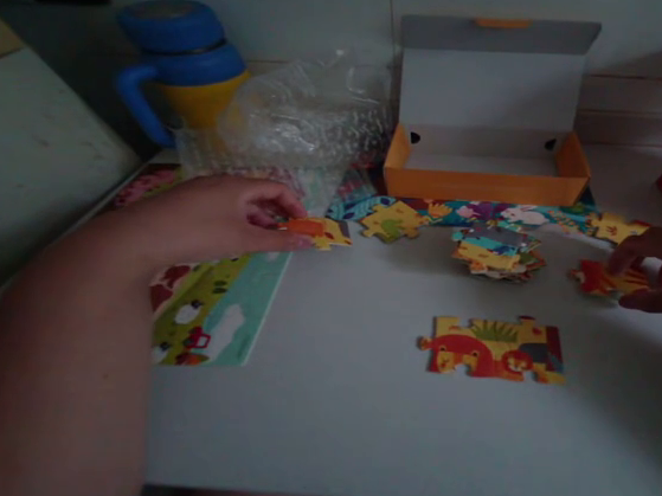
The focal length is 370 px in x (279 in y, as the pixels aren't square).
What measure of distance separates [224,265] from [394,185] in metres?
0.201

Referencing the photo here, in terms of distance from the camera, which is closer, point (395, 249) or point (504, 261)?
point (504, 261)

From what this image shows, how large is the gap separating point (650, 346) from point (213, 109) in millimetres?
550

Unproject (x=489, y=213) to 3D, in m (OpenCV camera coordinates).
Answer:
(0.177, -0.049, 0.382)

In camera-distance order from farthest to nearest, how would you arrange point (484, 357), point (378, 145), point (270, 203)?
point (378, 145) > point (270, 203) > point (484, 357)

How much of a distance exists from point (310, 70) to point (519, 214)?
300 millimetres

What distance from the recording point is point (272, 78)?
0.353 meters

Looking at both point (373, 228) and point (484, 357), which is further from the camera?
point (373, 228)

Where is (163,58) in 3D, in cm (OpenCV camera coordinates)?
(-17.4, -27.0, 42.9)

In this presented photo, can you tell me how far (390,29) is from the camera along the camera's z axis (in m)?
0.382

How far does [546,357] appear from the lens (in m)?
0.273

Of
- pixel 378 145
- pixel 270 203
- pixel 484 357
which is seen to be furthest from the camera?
pixel 378 145

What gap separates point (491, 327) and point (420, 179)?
21.0 cm

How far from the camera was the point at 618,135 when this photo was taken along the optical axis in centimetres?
41.2

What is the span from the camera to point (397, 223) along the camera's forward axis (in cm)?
39.4

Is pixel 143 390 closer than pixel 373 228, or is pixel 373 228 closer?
pixel 143 390

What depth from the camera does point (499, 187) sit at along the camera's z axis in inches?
14.16

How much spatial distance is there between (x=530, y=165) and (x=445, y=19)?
0.803 feet

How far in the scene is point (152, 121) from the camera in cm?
45.4

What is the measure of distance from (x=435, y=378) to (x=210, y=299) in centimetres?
21.9

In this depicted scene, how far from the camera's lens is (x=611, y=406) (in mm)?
238

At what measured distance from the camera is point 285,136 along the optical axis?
368 mm

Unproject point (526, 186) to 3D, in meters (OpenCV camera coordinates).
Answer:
(0.208, -0.085, 0.350)
